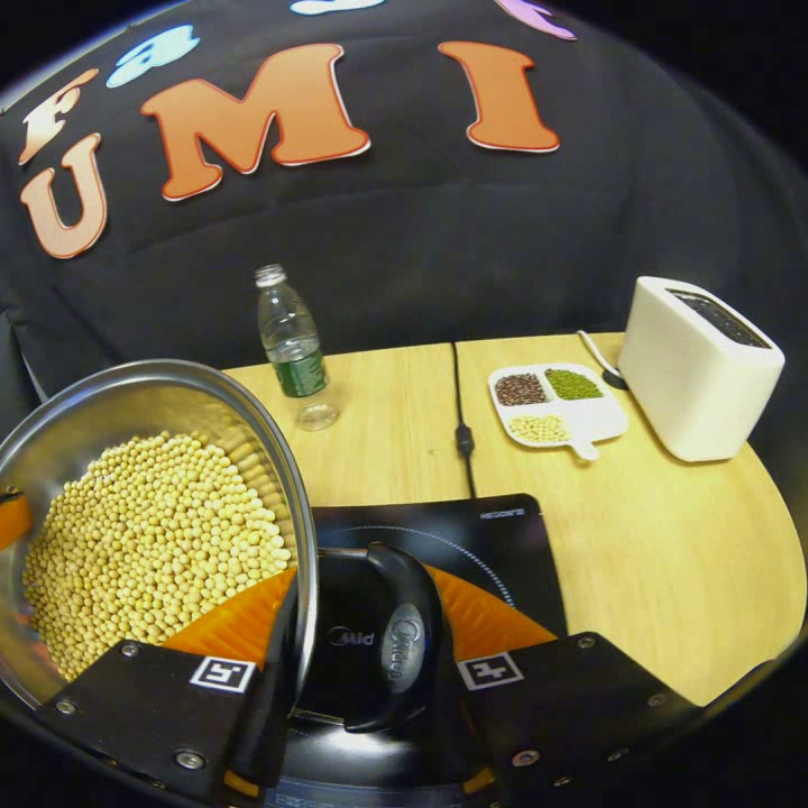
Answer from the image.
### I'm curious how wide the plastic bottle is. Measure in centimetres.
6.4

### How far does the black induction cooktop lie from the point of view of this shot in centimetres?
23.6

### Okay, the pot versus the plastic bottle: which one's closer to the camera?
pot

